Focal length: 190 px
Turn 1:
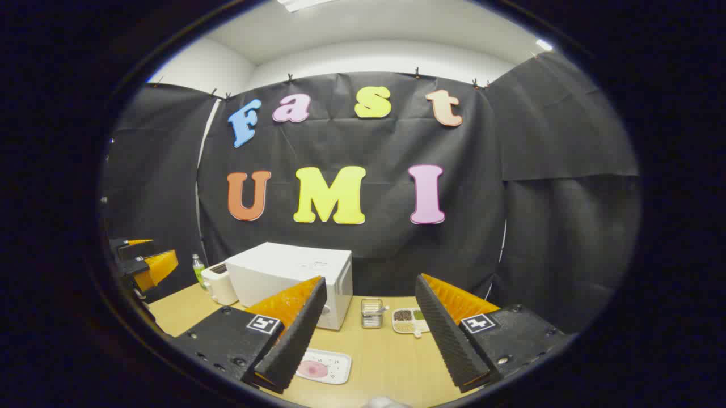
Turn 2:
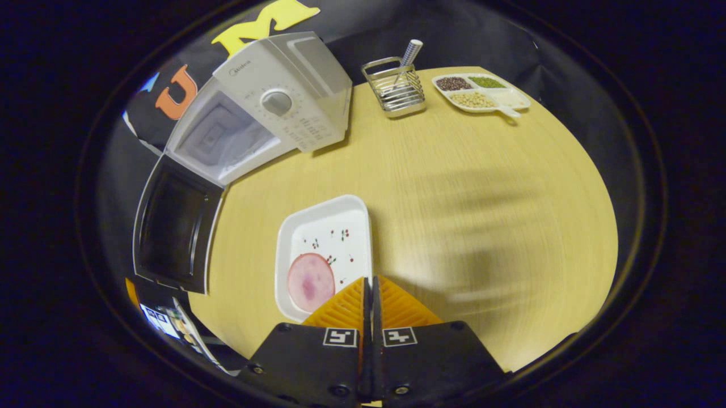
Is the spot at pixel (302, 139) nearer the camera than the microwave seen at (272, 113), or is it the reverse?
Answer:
The microwave seen at (272, 113) is closest.
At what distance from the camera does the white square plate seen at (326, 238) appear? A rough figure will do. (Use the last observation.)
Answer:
Estimated at 202 millimetres.
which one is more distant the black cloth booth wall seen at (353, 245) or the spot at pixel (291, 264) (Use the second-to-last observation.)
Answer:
It's the black cloth booth wall seen at (353, 245).
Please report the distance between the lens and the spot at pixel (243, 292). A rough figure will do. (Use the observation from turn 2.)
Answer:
The spot at pixel (243, 292) sits about 238 millimetres away.
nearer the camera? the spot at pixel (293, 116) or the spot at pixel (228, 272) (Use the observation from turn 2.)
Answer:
Going with the spot at pixel (293, 116).
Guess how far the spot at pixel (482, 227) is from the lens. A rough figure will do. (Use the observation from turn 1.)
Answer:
782 millimetres or so.
